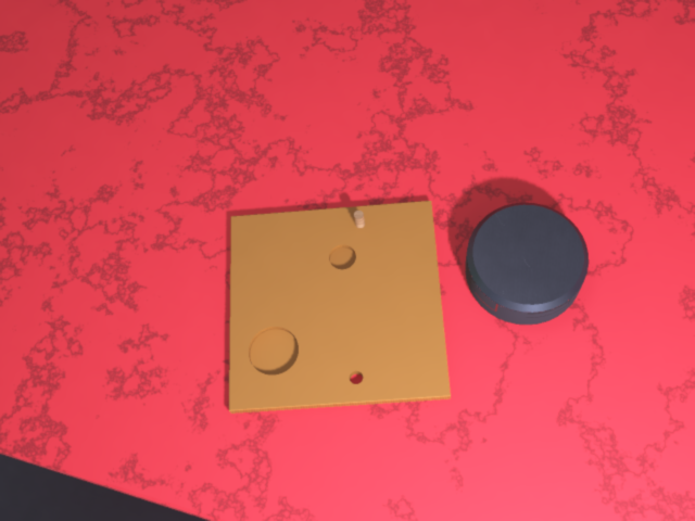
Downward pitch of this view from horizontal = 66 deg
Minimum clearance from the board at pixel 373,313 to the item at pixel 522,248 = 2.0 cm
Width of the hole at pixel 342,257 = 2.0 cm
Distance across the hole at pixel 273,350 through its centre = 3.7 cm
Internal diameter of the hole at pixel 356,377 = 1.0 cm
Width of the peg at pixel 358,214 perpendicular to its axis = 0.7 cm
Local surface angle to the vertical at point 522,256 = 90 deg
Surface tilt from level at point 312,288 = 0 deg
